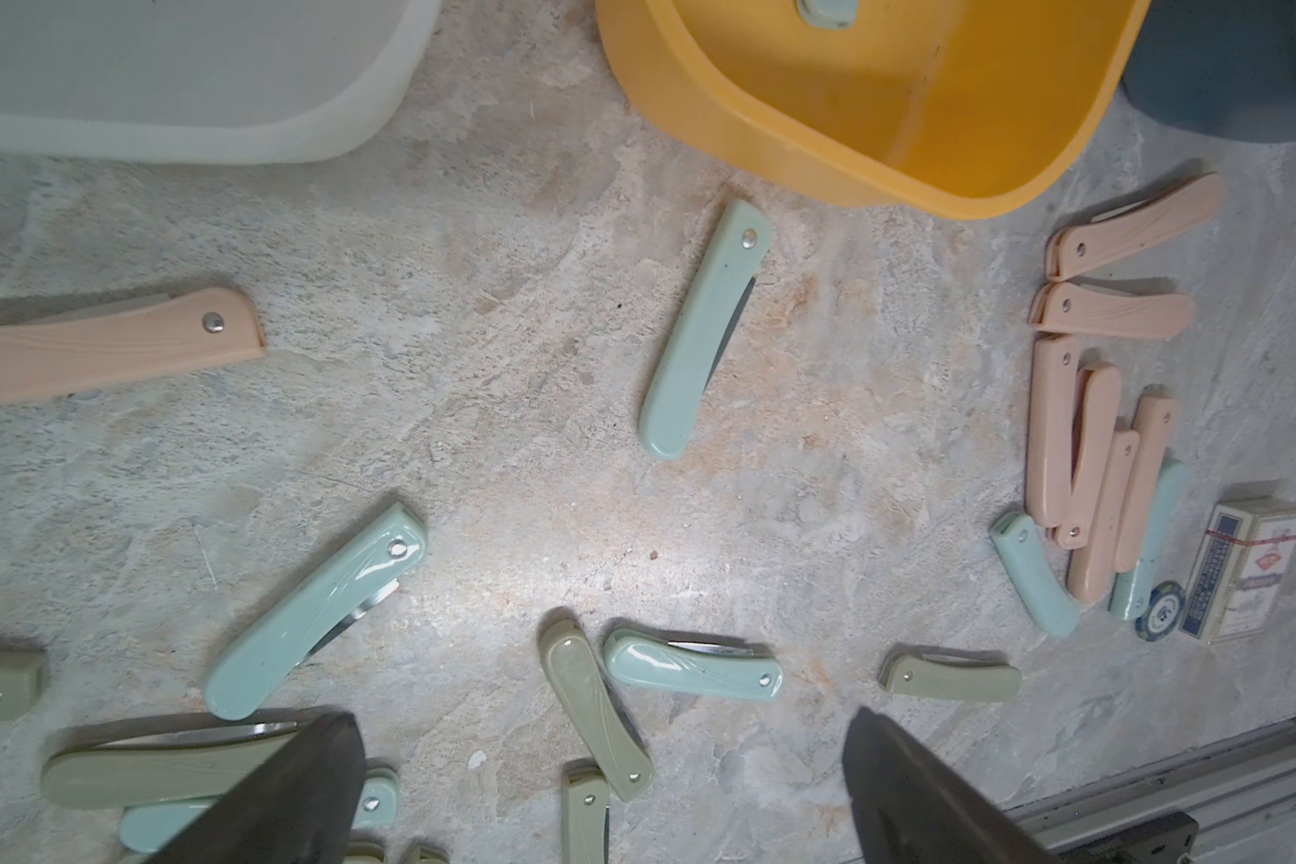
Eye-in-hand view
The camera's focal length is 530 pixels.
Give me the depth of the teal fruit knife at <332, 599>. 0.192 m
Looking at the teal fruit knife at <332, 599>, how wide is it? 0.022 m
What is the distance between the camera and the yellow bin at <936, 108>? 0.210 m
